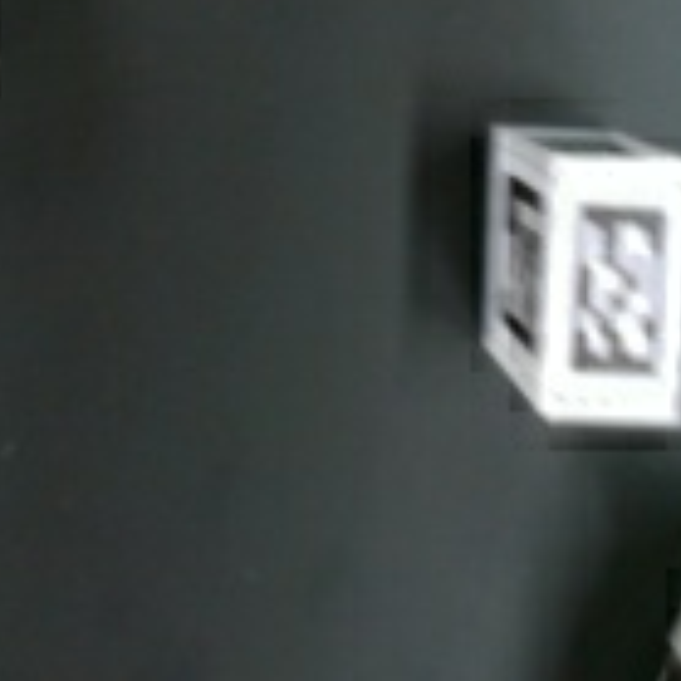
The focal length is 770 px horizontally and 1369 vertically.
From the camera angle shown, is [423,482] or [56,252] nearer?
[56,252]

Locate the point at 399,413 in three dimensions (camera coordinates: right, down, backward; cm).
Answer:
(1.4, 1.0, -19.2)

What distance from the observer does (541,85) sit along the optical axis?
0.614 ft

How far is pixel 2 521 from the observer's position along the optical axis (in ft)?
0.579

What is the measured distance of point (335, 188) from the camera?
181mm

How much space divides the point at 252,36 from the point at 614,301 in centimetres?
8.4

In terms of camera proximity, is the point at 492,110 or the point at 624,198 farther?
the point at 492,110

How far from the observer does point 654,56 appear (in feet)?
0.628

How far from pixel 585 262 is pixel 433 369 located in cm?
4.2

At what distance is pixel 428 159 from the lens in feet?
0.605

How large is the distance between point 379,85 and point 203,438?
0.205 ft

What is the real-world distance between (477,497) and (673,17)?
80 mm

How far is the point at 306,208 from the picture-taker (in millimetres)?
180

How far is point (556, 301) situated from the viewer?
0.163m

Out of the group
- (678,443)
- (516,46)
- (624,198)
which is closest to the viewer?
(624,198)

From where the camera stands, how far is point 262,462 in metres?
0.187

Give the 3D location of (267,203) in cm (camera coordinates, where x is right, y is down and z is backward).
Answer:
(-1.7, -1.8, -17.9)

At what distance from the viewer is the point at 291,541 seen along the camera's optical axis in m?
0.191

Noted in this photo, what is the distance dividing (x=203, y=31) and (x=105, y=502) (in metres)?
0.066

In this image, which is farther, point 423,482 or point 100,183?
point 423,482

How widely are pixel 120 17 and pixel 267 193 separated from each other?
0.039 meters

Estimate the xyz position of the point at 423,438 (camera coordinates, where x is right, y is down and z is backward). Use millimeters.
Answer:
(21, 14, -194)

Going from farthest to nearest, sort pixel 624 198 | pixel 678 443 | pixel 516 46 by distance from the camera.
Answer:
pixel 678 443, pixel 516 46, pixel 624 198
